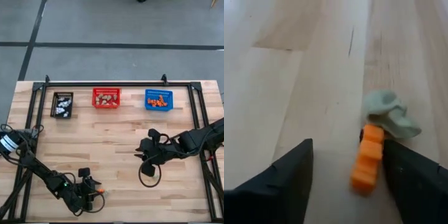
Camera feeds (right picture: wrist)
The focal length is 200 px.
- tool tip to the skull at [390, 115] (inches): 1
